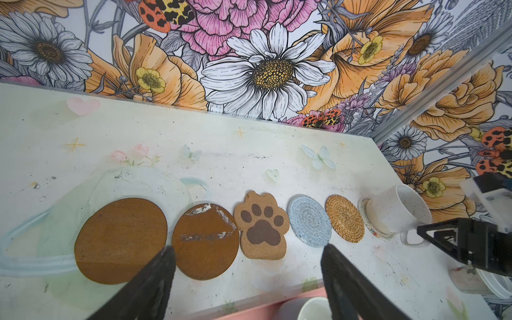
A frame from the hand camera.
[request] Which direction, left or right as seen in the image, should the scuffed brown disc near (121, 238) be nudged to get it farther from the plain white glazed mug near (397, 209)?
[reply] left
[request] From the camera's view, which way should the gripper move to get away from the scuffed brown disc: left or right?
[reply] right
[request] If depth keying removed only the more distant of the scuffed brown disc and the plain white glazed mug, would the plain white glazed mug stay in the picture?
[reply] no
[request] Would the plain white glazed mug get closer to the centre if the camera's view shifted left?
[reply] no
